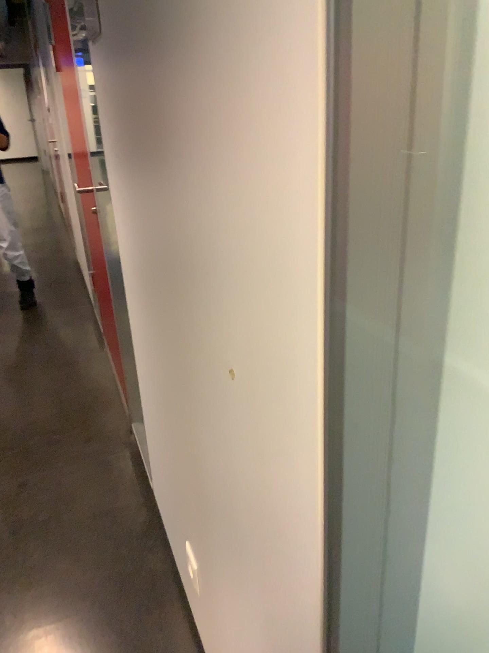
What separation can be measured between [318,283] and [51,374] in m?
2.83

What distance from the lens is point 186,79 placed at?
24.1 inches

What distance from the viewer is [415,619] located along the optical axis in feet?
1.62

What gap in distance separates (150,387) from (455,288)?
1.02 meters

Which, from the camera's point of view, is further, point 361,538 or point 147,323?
point 147,323

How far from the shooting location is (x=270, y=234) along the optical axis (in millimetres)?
452

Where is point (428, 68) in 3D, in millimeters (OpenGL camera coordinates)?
(117, 159, -347)

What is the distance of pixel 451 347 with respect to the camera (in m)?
0.43

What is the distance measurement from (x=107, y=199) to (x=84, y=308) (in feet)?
6.25

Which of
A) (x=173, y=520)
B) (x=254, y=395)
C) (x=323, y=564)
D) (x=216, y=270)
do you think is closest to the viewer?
(x=323, y=564)

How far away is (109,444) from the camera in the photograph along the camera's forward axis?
2.35 metres

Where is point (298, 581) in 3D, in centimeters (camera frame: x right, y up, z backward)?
(5, -26, -54)

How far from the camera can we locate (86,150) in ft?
6.30

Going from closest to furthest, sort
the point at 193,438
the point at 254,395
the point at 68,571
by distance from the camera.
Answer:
the point at 254,395 < the point at 193,438 < the point at 68,571

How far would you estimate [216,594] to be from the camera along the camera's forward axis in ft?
3.41

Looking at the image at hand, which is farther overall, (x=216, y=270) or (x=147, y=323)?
(x=147, y=323)

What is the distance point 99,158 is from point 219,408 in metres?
1.48

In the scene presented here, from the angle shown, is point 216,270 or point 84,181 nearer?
point 216,270

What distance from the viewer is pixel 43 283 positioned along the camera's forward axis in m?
4.41

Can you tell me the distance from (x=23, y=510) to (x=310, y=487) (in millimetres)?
1842

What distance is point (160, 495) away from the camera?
5.26 feet

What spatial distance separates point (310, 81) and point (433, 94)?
0.08m

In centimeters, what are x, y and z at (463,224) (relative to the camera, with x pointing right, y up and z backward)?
(16, 7, -40)
